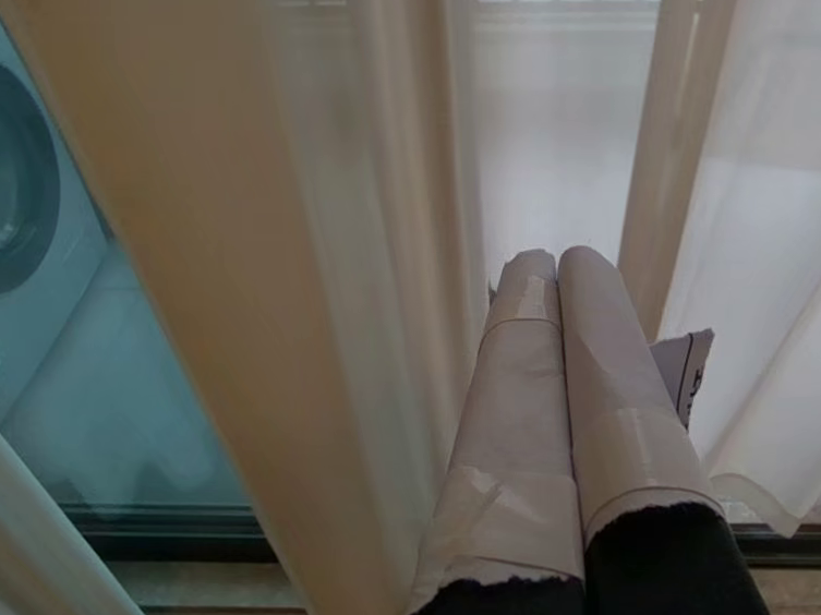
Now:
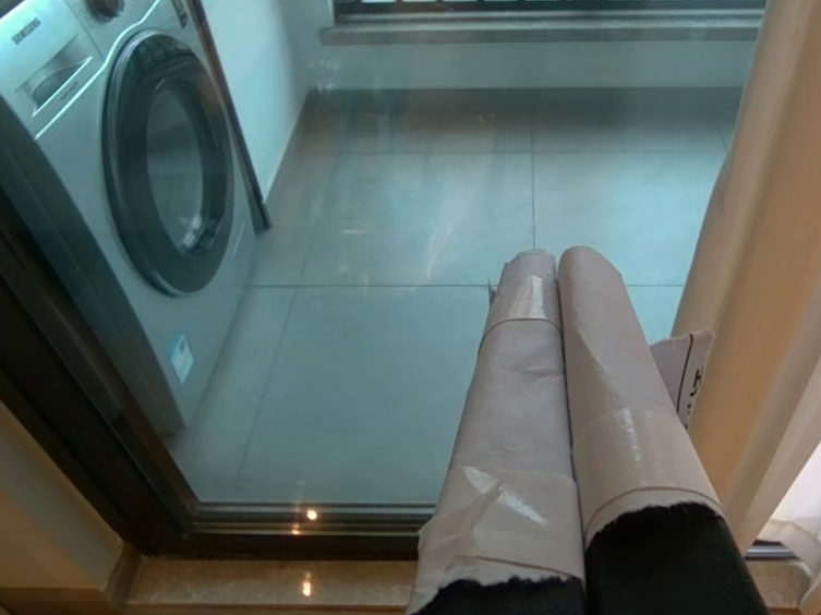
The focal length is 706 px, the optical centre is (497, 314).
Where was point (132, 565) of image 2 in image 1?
out of view
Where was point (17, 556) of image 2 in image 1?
out of view
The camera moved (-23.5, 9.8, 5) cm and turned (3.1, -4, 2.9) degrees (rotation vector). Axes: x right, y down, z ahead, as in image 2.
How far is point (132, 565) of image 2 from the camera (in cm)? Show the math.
In image 1: out of view, so can't triangulate
Estimated depth ≈ 118.0 cm
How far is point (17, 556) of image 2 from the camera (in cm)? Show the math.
In image 1: out of view, so can't triangulate
Estimated depth ≈ 103.0 cm
